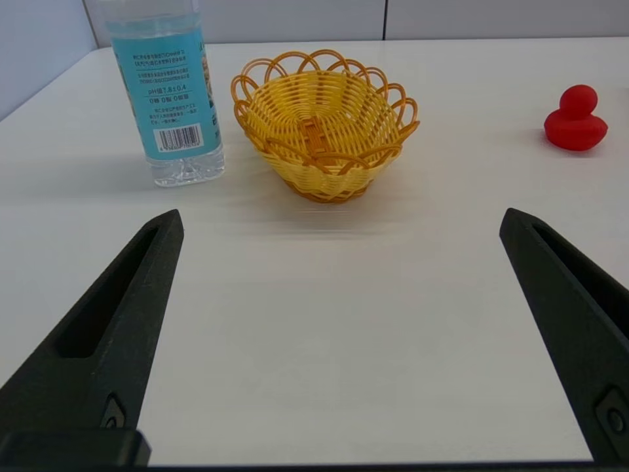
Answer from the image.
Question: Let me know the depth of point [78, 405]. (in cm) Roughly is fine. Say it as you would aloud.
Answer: Six centimetres.

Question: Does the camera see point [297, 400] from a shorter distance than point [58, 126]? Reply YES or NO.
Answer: YES.

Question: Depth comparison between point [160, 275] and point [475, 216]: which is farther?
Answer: Point [475, 216].

